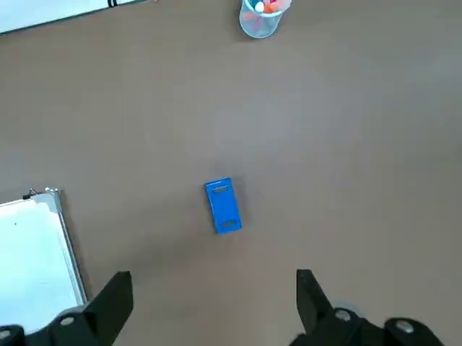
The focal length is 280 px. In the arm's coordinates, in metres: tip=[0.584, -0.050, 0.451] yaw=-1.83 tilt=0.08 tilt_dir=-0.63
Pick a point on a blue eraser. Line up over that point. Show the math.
Blue eraser: pixel (220, 191)
Spot straight below the gripper: (222, 193)
Error right in the image ≈ -0.004 m
Error up in the image ≈ 0.003 m
Image right, in the arm's axes = (cos(yaw), sin(yaw)) = (cos(-1.83), sin(-1.83)) = (-0.256, -0.967)
Image up, in the arm's axes = (-sin(yaw), cos(yaw)) = (0.967, -0.256)
Move = error right * image right + error up * image up = -0.004 * (-0.256, -0.967) + 0.003 * (0.967, -0.256) = (0.004, 0.003) m
Goal = tip + move = (0.584, -0.050) + (0.004, 0.003) = (0.588, -0.047) m
Length of the move = sqrt(0.004^2 + 0.003^2) = 0.005 m
Lined up before moving (within 0.02 m)? 0.005 < 0.02, so yes
